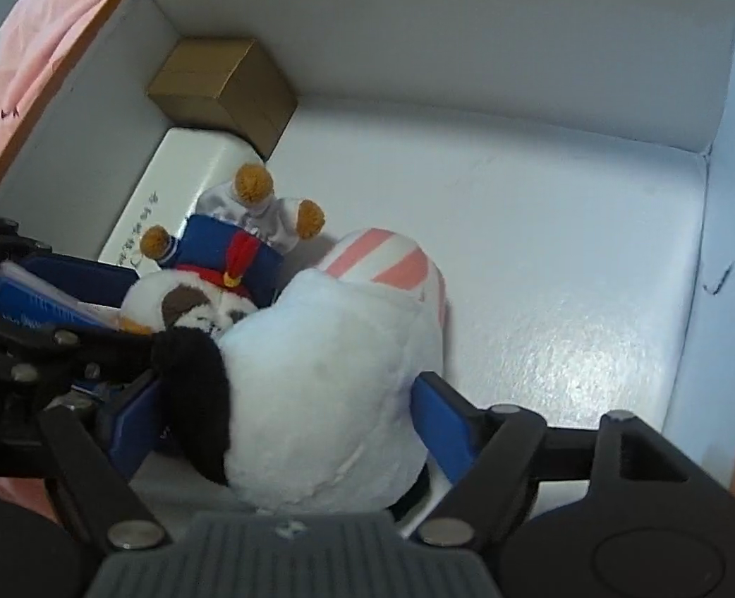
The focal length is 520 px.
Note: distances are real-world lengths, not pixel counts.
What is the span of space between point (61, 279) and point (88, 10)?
0.302m

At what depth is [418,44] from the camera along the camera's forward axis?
216 mm

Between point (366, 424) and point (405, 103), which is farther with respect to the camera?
point (405, 103)

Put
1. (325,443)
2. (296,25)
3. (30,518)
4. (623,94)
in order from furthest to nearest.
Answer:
(296,25) → (623,94) → (325,443) → (30,518)

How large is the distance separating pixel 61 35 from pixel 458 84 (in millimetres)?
357

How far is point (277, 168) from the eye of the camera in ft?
0.936

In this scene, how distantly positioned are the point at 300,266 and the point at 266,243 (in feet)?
0.115

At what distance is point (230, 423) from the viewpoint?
12.4cm

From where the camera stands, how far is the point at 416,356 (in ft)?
0.527

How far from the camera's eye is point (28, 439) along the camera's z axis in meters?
0.078

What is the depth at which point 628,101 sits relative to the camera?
7.63 inches

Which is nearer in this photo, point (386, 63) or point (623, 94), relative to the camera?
point (623, 94)

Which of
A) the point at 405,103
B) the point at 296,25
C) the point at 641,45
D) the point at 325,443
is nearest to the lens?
the point at 325,443

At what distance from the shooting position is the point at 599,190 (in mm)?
220

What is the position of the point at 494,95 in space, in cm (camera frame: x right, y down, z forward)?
(6.2, -9.4, 23.1)

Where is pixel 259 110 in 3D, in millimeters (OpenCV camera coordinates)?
(-57, -102, 270)

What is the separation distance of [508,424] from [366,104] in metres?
0.226

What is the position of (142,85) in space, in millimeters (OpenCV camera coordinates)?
(-124, -120, 260)

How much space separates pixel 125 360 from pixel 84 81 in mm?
162

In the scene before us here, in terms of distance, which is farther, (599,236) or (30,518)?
(599,236)

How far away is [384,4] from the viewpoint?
197 mm

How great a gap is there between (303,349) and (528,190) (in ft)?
0.482

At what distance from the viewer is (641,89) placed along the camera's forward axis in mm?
183
